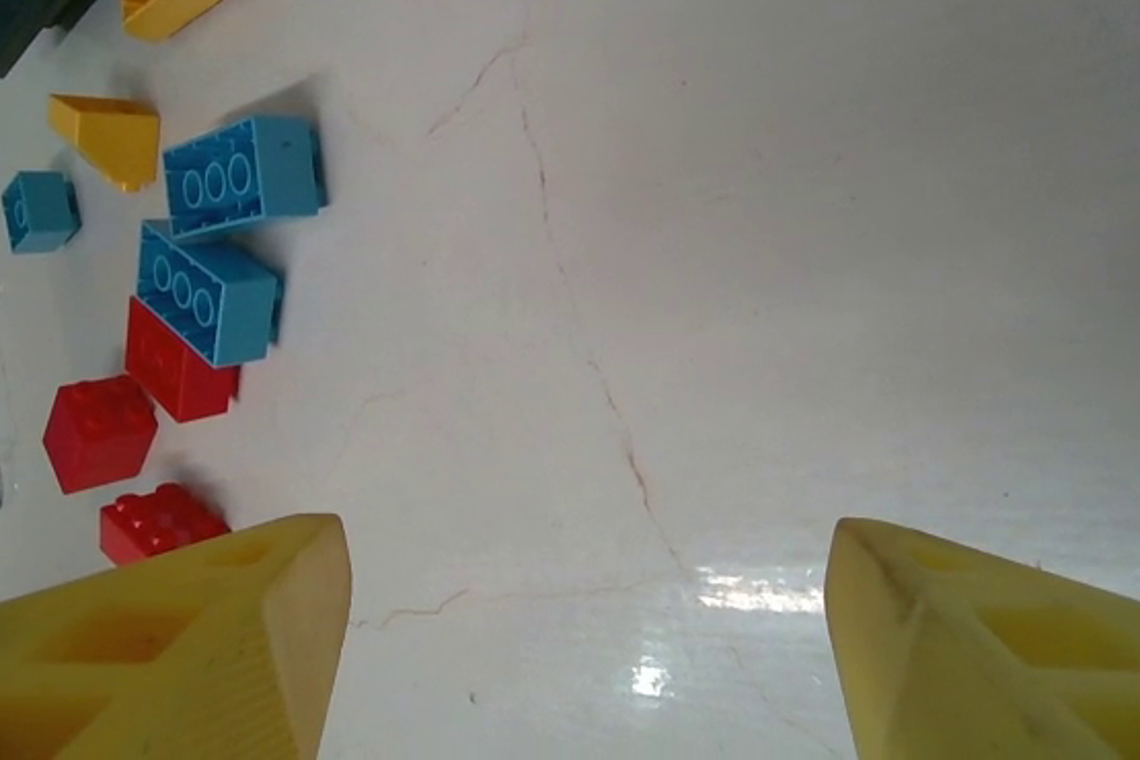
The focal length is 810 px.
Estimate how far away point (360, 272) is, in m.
0.252
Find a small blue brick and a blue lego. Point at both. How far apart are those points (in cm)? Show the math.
Small blue brick: pixel (40, 206), depth ≈ 38.2 cm
Blue lego: pixel (218, 298), depth ≈ 27.2 cm
Offset across the image ≈ 14.2 cm
Depth offset = 38.2 − 27.2 = 11.0 cm
Distance = √(offset across the image² + depth offset²) = √(14.2² + 11.0²) = 18.0 cm
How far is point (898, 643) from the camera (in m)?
0.075
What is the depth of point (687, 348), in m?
0.179
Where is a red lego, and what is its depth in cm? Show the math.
Position in the image: (99, 432)
Edge pixels: (43, 445), (155, 417)
Size in the image = √((155 − 43)² + (445 − 417)²) = 115 px
Actual size ≈ 5.2 cm
Depth = focal length × actual size / size in the image = 810 × 5.2 / 115 = 36.6 cm
